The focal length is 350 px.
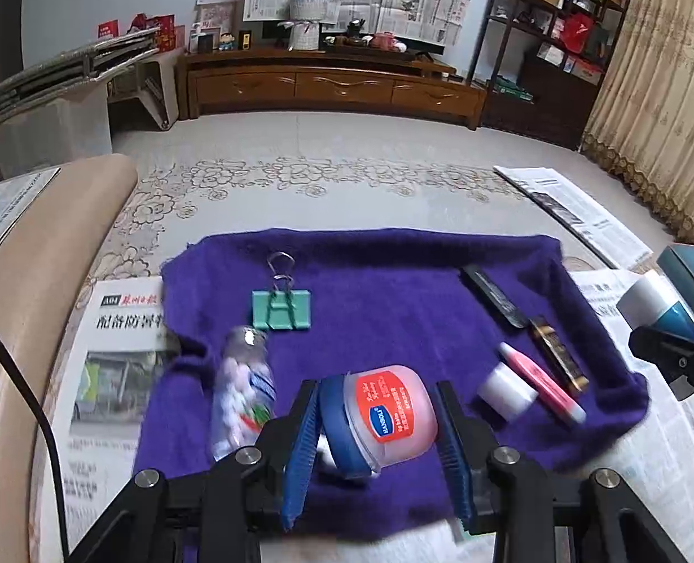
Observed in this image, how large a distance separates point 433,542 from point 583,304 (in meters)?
0.238

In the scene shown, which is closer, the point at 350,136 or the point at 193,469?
the point at 193,469

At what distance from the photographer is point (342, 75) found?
1701 millimetres

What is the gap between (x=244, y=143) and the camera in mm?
1478

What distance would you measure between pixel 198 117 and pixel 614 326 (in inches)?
82.28

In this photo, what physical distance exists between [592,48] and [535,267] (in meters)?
2.628

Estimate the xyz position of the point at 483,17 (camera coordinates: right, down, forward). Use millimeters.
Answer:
(899, -1887, 1775)

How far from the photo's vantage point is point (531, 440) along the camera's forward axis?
0.198 m

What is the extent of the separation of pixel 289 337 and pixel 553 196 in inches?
19.44

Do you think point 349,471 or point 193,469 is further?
point 193,469

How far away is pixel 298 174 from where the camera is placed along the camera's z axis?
16.78 inches

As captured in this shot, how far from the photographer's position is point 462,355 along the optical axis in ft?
0.807

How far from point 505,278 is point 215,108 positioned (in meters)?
1.970

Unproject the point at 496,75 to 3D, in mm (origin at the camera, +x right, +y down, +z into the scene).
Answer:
(939, -1380, 1834)

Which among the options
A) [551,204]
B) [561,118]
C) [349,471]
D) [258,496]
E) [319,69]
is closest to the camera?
[258,496]

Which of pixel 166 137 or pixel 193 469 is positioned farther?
pixel 166 137

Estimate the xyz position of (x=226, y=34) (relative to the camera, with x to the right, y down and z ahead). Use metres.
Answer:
(-0.717, -1.418, 1.526)

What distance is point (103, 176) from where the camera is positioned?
0.328m

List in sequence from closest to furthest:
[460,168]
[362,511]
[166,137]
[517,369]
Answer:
[362,511], [517,369], [460,168], [166,137]

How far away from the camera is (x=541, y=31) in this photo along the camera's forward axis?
1.584 meters

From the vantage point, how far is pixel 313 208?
374 millimetres

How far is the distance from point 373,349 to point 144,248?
0.806 ft

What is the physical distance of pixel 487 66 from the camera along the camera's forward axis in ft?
6.617
